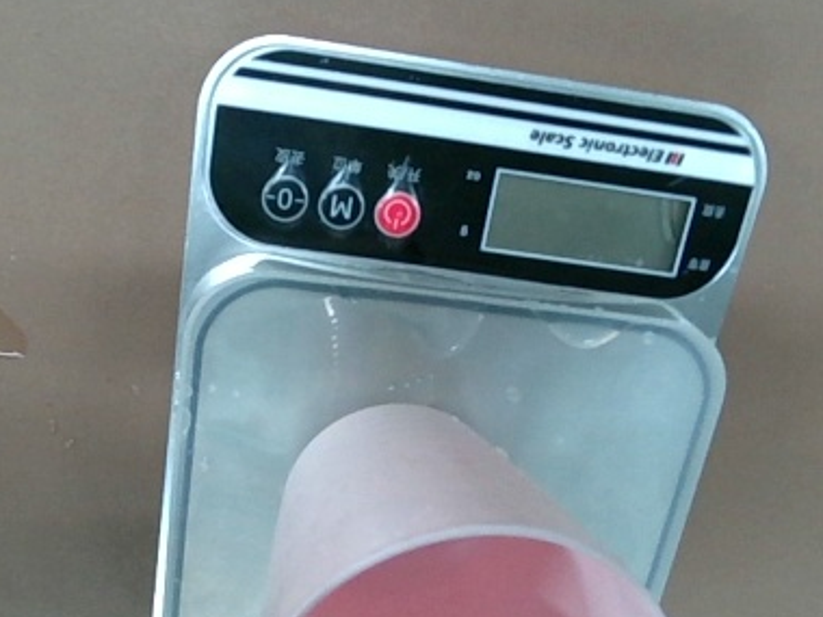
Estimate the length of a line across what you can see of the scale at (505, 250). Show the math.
Actual size ~ 14.2 cm
Opposite edges: (176, 366), (715, 420)
Size in the image = sqrt((715 - 176)**2 + (420 - 366)**2) = 542 px
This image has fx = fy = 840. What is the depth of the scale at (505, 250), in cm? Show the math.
Distance from the camera = focal length * actual size / size in the image = 840 * 14.2 / 542 = 22.0 cm
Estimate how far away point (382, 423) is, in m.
0.203
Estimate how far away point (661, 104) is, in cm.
20.8
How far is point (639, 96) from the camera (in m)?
0.207
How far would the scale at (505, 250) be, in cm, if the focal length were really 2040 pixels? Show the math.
Distance from the camera = focal length * actual size / size in the image = 2040 * 14.2 / 542 = 53.4 cm
